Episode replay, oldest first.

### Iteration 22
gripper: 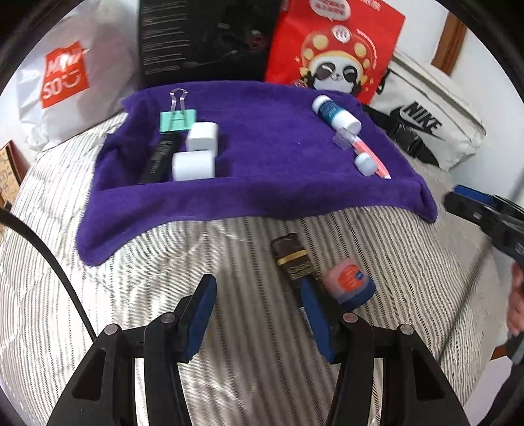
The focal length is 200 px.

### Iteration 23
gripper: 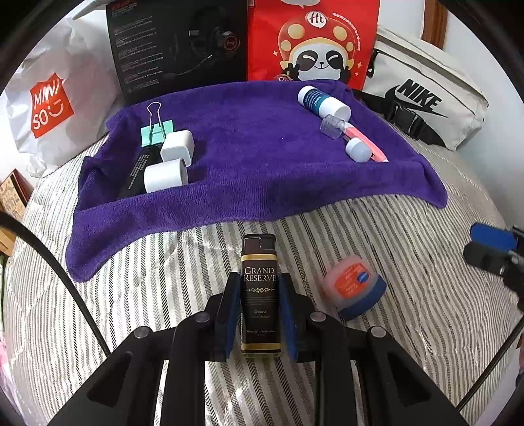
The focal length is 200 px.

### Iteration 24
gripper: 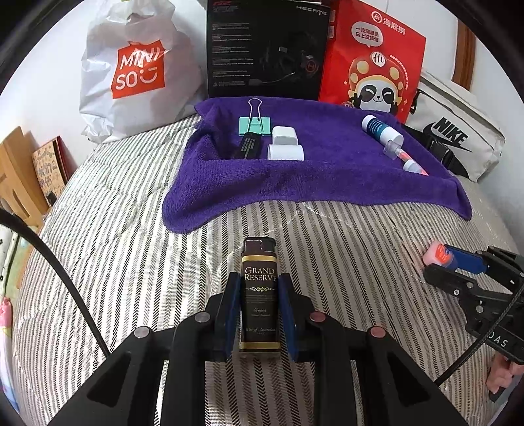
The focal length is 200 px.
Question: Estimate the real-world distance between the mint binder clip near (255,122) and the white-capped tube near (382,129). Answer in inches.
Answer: That's roughly 8.1 inches.

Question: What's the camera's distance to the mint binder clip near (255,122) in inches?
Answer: It's roughly 9.5 inches from the lens.

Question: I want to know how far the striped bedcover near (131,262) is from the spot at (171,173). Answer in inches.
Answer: I get 4.4 inches.

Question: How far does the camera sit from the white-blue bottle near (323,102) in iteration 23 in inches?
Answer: About 8.4 inches from the camera.

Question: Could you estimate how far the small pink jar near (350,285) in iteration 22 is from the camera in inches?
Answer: 4.8 inches, roughly.

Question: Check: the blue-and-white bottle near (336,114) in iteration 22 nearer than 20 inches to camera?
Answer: Yes.

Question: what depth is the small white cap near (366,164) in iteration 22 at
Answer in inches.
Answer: 7.8 inches or so.

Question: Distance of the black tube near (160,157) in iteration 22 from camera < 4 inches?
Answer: No.

